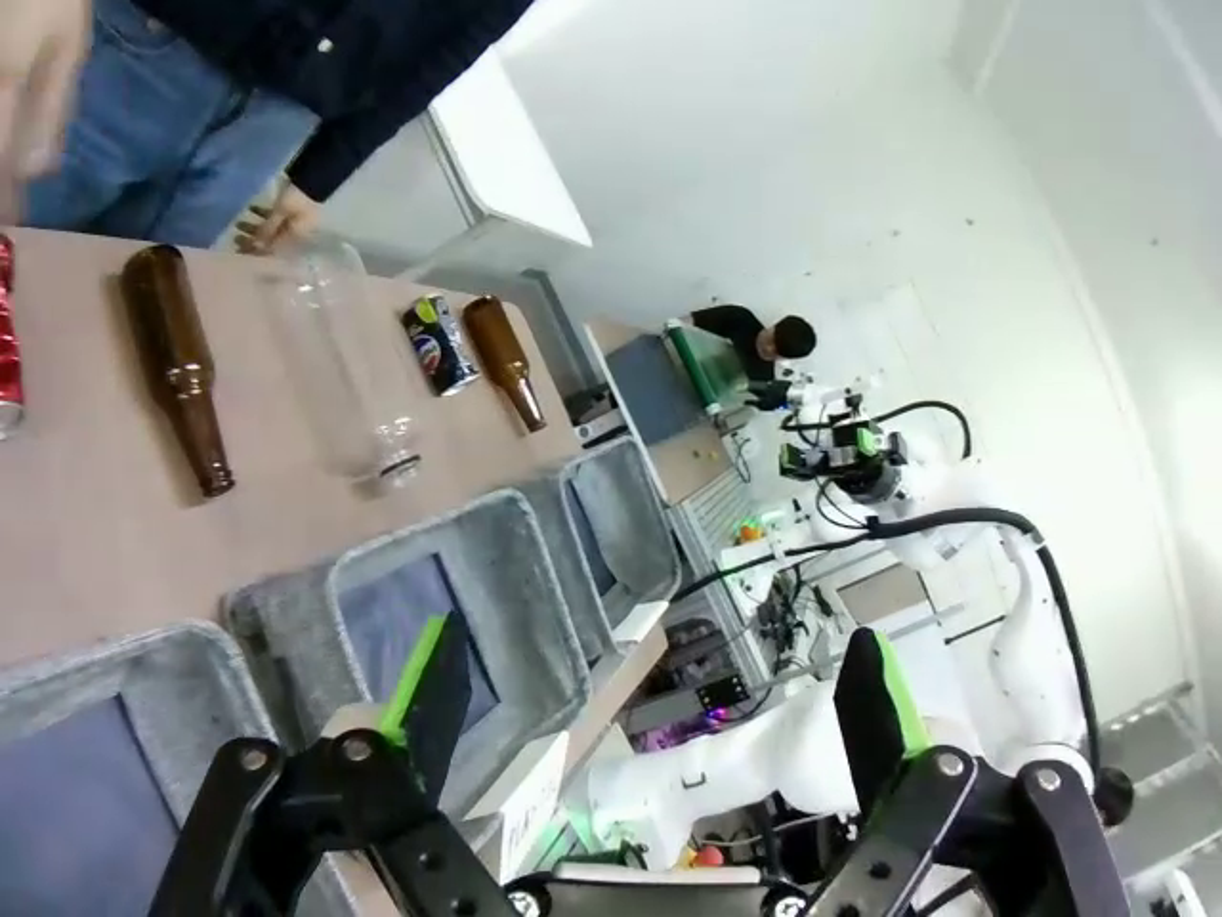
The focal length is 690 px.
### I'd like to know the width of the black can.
5.7 cm or so.

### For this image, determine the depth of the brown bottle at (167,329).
Looks like 41.4 cm.

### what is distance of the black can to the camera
Somewhere near 76.4 cm.

